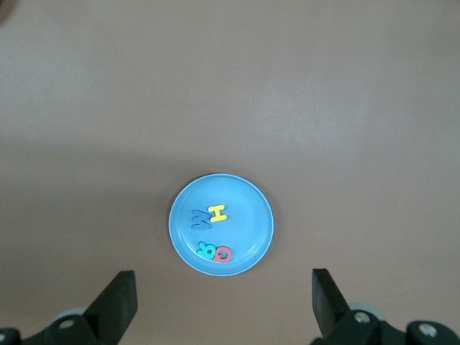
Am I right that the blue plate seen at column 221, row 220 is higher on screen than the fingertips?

yes

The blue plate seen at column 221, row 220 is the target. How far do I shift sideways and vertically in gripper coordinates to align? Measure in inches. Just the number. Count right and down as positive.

-1.2, 3.8

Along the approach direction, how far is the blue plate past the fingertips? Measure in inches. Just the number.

16.1

